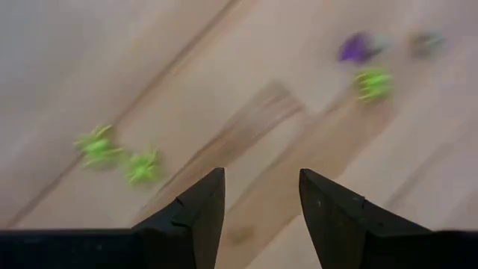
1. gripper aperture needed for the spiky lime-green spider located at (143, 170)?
Roughly 21 mm.
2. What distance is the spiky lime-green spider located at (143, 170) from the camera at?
Roughly 169 mm.
